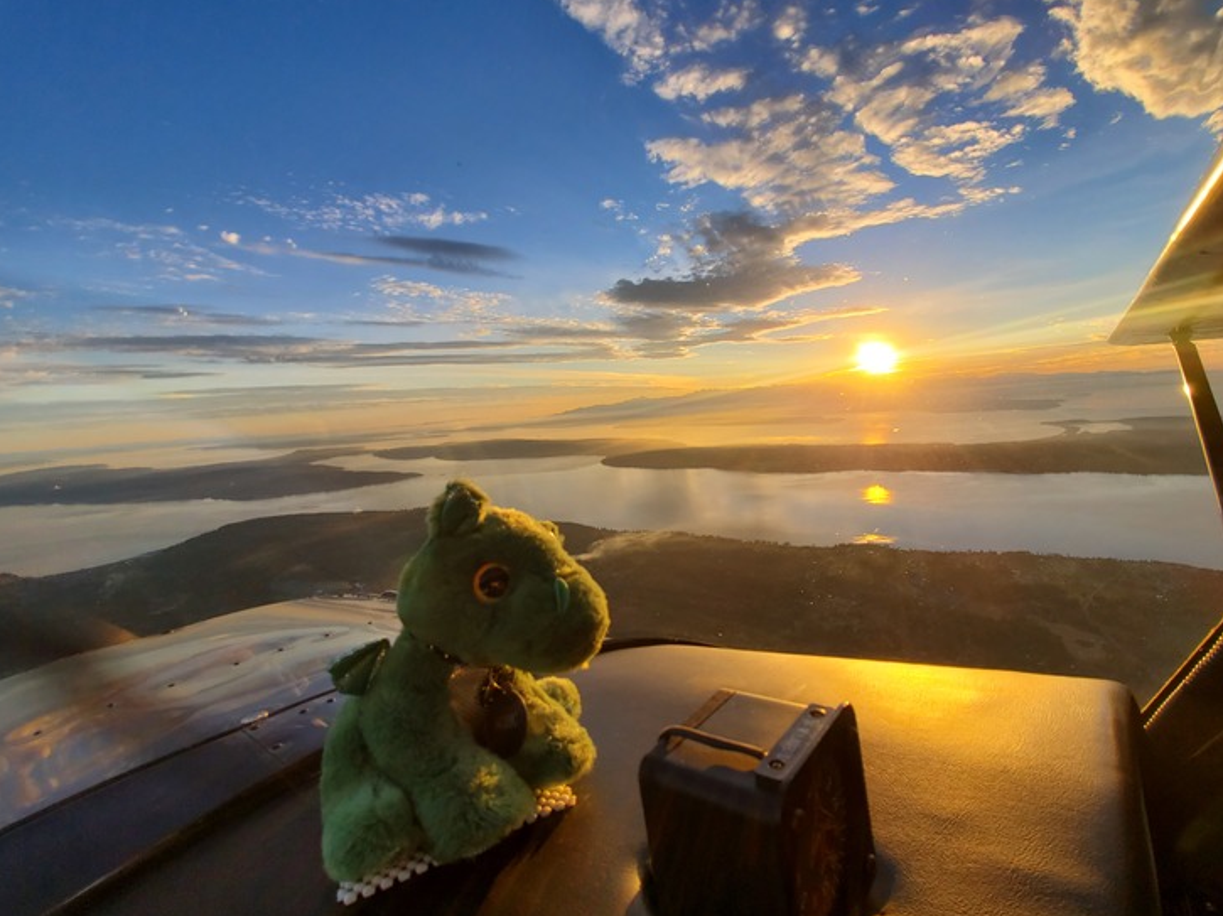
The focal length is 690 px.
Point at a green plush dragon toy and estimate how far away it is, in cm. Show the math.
Position in the image: (451, 738)
Opposite edges: (363, 896), (538, 522)
Size in pixels = √((538 - 363)² + (896 - 522)²) = 413 px
Actual size ≈ 16.5 cm
Depth = focal length × actual size / size in pixels = 690 × 16.5 / 413 = 27.6 cm
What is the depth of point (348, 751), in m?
0.284
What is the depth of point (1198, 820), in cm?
37.0
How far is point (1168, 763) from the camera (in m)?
0.380
